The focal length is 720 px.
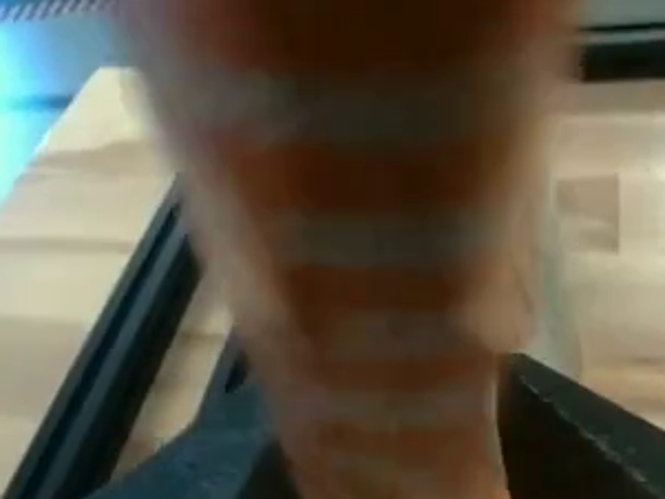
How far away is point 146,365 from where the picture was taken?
25.5cm

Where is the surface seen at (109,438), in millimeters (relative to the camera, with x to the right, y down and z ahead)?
(-74, 63, 237)

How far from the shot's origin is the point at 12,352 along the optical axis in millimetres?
291

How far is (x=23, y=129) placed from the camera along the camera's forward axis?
82.05 inches

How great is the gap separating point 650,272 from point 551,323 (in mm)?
38

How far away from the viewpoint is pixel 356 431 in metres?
0.087

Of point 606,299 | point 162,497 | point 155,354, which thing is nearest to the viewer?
point 162,497

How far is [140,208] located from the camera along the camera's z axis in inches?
13.01

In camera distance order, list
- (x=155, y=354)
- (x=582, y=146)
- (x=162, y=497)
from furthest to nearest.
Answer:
(x=582, y=146)
(x=155, y=354)
(x=162, y=497)

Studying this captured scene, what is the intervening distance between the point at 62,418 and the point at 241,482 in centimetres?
19.3

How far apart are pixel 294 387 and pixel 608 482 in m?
0.036

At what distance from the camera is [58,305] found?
30.3 centimetres

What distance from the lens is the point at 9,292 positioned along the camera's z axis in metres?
0.317

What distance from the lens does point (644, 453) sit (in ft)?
0.234

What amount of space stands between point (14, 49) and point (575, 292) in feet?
8.489

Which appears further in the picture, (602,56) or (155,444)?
(602,56)

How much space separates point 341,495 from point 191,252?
0.199 meters

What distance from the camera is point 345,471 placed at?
0.092 metres

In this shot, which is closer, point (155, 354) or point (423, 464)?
point (423, 464)

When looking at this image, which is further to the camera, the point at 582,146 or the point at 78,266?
the point at 78,266

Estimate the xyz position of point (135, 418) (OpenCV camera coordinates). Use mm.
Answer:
(-68, 59, 248)

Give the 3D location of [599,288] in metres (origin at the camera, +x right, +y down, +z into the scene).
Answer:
(0.089, 0.013, 0.237)
